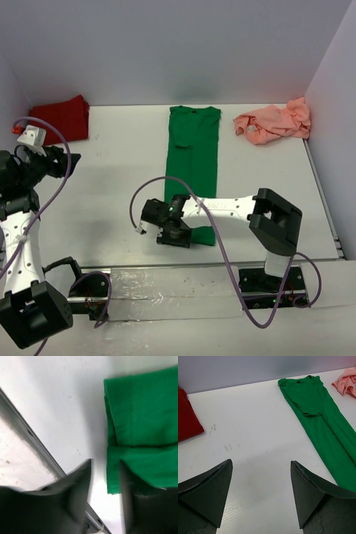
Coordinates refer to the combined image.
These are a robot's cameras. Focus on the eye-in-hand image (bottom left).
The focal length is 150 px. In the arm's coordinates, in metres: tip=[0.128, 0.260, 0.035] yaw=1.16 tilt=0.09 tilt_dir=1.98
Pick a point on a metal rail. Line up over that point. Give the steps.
Metal rail: at (32, 437)
Going straight down, the gripper lands at: (104, 450)
Error right in the image: about -0.077 m
Error up in the image: about 0.016 m
Image right, in the arm's axes = (cos(yaw), sin(yaw)) = (cos(1.16), sin(1.16)) = (0.399, 0.917)
Image up, in the arm's axes = (-sin(yaw), cos(yaw)) = (-0.917, 0.399)
Move = error right * image right + error up * image up = -0.077 * (0.399, 0.917) + 0.016 * (-0.917, 0.399) = (-0.045, -0.064) m
Target = tip + move = (0.128, 0.260) + (-0.045, -0.064) = (0.083, 0.196) m
Distance to move = sqrt((-0.045)^2 + (-0.064)^2) = 0.078 m
Lined up before the move (within 0.02 m)? 0.078 >= 0.02, so no
